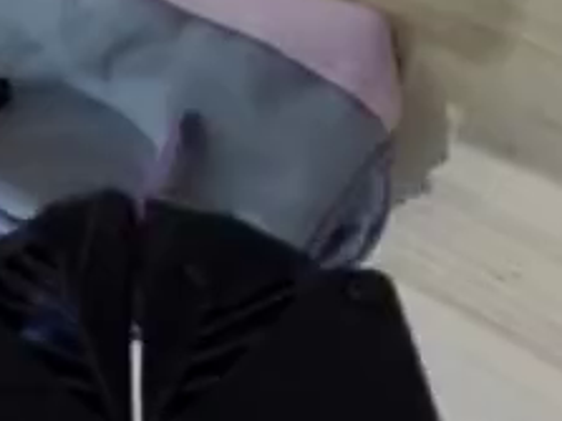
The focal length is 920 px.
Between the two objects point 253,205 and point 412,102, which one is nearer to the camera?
point 253,205

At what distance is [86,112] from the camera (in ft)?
0.749

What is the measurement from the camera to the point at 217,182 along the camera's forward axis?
22.3 centimetres

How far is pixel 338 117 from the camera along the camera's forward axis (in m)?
0.227

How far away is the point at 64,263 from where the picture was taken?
0.154 metres

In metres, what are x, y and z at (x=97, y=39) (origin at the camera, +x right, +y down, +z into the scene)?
(-0.047, -0.044, 0.231)

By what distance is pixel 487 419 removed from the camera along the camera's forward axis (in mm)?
311

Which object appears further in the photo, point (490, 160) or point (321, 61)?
point (490, 160)

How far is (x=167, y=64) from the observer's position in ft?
0.745

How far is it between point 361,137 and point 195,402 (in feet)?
0.378

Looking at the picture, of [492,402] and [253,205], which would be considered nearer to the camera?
[253,205]

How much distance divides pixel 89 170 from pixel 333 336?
3.89 inches

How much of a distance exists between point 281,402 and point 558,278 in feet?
0.517

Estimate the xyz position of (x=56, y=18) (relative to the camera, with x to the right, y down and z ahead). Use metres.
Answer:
(-0.059, -0.050, 0.235)

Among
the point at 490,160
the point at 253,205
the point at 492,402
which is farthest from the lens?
the point at 492,402

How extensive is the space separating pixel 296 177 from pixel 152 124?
0.124ft

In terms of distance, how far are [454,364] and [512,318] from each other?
3.0cm

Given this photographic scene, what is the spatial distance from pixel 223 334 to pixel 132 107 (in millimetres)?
102

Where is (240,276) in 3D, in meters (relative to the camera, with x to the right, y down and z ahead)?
(-0.007, 0.011, 0.154)

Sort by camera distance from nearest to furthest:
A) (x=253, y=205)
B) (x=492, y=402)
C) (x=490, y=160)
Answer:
1. (x=253, y=205)
2. (x=490, y=160)
3. (x=492, y=402)

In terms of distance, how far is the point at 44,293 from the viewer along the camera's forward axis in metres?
0.147

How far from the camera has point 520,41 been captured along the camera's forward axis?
0.233m

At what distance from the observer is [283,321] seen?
143 millimetres
